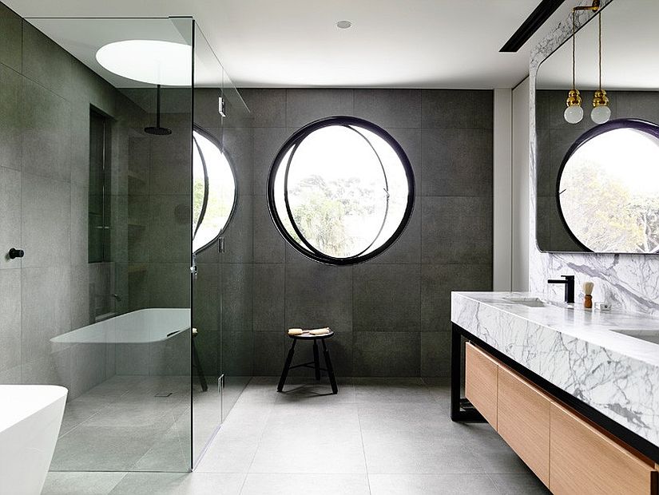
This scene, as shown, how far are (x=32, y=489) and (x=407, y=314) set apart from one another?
3285 mm

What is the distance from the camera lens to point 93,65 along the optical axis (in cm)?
278

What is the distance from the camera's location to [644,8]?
2.54m

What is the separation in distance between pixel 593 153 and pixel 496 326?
104 centimetres

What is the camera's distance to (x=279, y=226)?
5016 mm

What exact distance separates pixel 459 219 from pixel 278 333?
6.06 ft

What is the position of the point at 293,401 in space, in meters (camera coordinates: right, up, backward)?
(-0.27, -1.14, -4.27)

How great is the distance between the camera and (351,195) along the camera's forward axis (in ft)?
19.5

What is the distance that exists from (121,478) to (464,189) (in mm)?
3475

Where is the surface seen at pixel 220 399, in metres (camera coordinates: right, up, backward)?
(-0.69, -0.96, -3.64)

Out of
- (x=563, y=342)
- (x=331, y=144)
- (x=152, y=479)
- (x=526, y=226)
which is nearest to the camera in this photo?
(x=563, y=342)

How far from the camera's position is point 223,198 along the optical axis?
12.1 feet

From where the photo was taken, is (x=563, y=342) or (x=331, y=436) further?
(x=331, y=436)

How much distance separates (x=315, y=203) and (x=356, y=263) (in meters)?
1.16

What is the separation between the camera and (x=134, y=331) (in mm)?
2795

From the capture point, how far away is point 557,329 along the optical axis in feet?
6.94

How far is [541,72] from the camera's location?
11.9ft

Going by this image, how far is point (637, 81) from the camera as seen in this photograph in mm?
2594

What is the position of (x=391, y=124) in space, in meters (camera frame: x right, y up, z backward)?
(0.53, 1.07, -4.97)

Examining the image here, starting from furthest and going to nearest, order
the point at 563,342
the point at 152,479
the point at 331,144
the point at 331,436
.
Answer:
the point at 331,144 → the point at 331,436 → the point at 152,479 → the point at 563,342

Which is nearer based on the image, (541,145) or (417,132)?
(541,145)

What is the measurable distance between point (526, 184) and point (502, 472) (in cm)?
246
